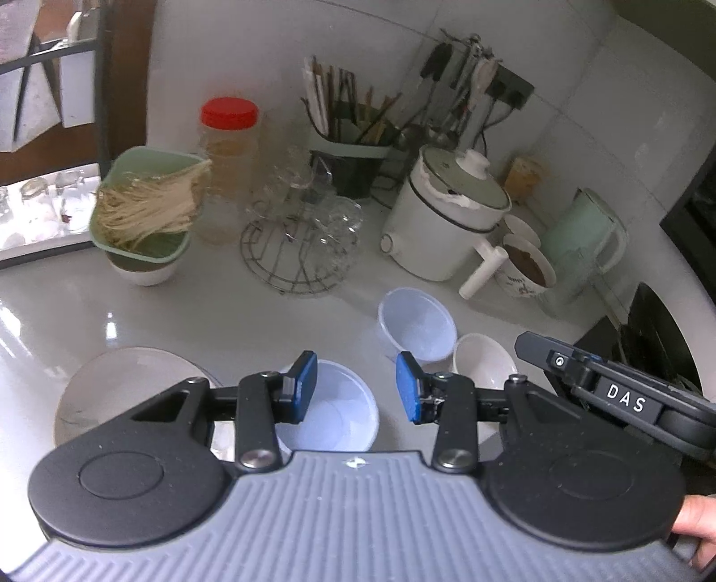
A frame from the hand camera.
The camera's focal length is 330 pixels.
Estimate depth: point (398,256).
approximately 56.7 cm
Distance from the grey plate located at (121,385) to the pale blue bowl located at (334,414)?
approximately 24.2 cm
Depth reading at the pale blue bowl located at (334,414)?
approximately 36.8 cm
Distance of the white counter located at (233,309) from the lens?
approximately 41.0 cm
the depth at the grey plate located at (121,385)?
approximately 27.3 cm
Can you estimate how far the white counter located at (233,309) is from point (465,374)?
approximately 34.4 cm
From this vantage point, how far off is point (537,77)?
approximately 69.9 cm
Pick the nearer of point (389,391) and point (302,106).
point (389,391)
